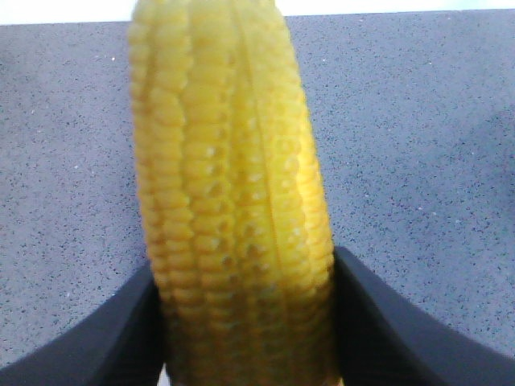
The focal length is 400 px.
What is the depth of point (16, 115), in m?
0.420
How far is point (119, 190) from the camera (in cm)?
39.3
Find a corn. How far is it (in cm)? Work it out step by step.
Position in the image: (233, 207)
Endpoints: (141, 208), (320, 179)
Size in pixels = √((320 − 141)² + (208 − 179)²) = 181 px
Actual size ≈ 4.4 cm
Distance = focal length × actual size ÷ size in pixels = 400 × 4.4 ÷ 181 = 9.7 cm
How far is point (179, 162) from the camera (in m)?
0.088
